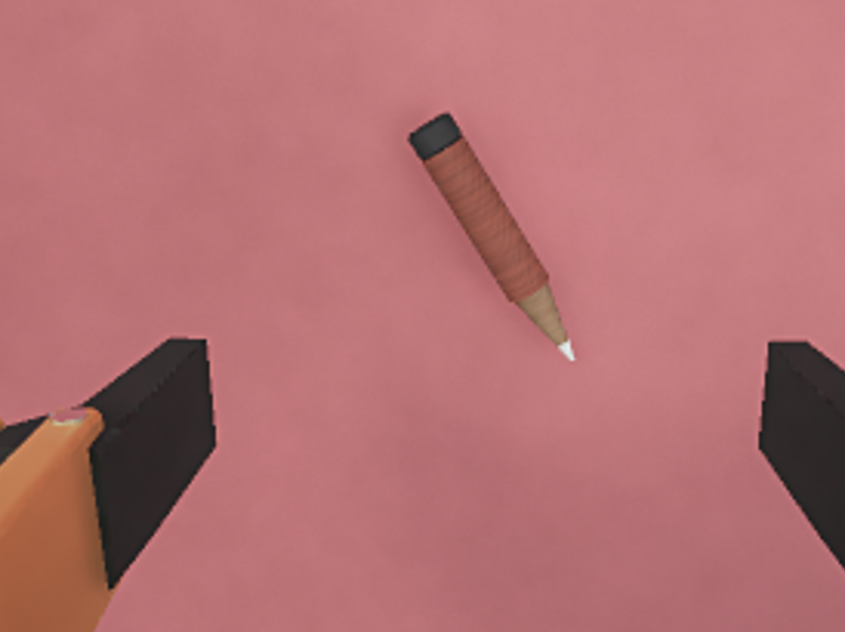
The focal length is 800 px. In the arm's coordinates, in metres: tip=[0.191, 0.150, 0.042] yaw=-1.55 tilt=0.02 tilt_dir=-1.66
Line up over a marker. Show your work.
Marker: pixel (488, 223)
Where the gripper would land: (482, 265)
Gap right in the image ≈ 0.001 m
Gap up in the image ≈ 0.016 m
Image right, in the arm's axes = (cos(yaw), sin(yaw)) = (cos(-1.55), sin(-1.55)) = (0.021, -1.000)
Image up, in the arm's axes = (-sin(yaw), cos(yaw)) = (1.000, 0.021)
Move = gap right × image right + gap up × image up = 0.001 × (0.021, -1.000) + 0.016 × (1.000, 0.021) = (0.016, -0.001) m
New position = tip + move = (0.191, 0.150) + (0.016, -0.001) = (0.207, 0.149) m
Distance to move = √(0.016² + (-0.001)²) = 0.016 m
Lined up to begin with (within 0.02 m)? 0.016 < 0.02, so yes
